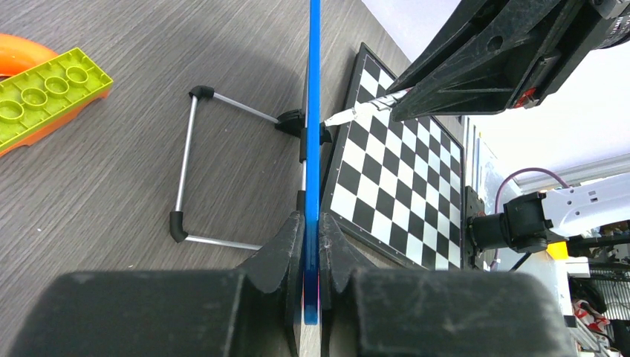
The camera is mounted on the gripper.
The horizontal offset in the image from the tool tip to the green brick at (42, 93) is 17.8 cm to the left.
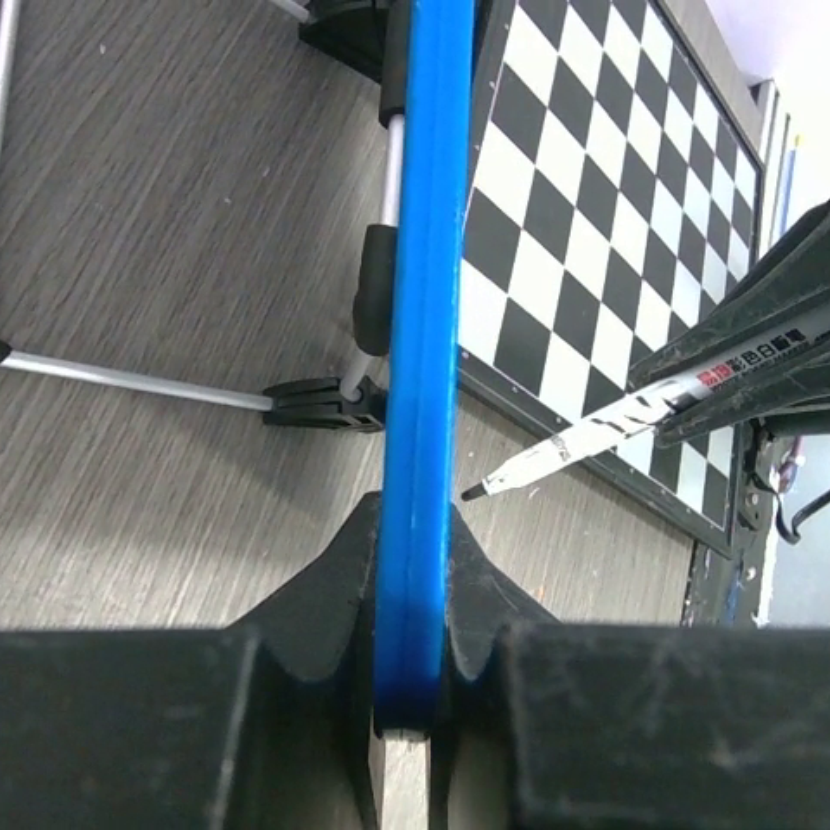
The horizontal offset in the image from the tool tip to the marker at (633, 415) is 5.9 cm to the right.
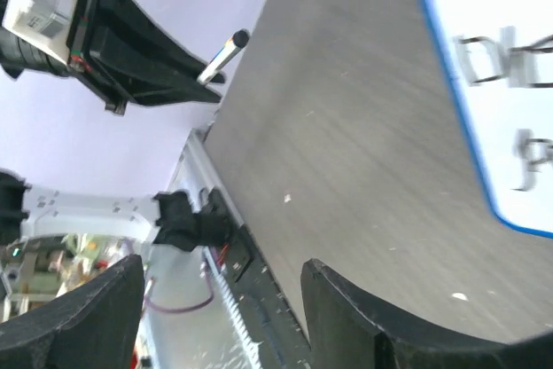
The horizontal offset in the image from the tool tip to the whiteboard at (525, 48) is 15.7 cm to the right.
